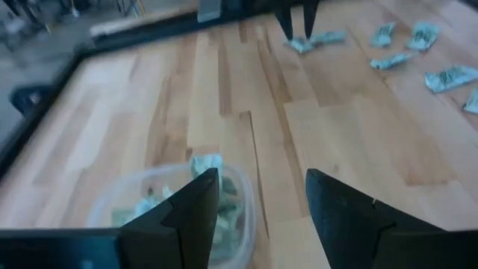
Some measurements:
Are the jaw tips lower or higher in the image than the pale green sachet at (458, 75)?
lower
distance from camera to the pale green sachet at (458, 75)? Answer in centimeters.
28.3
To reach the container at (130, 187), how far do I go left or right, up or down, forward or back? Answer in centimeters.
left 14.1; down 9.8; forward 14.9
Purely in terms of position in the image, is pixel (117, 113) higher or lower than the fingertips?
higher
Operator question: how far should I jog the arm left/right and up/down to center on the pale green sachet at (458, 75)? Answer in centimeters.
right 24.7; up 2.7
